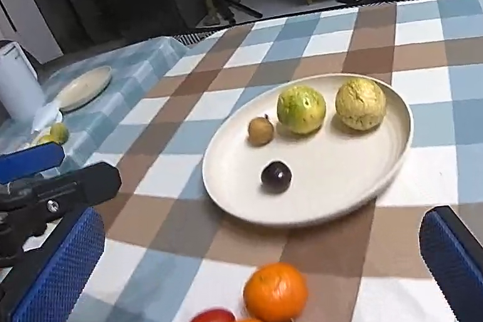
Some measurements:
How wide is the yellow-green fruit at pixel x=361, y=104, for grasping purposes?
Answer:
about 0.047 meters
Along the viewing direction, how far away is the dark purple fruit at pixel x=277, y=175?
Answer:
about 0.328 meters
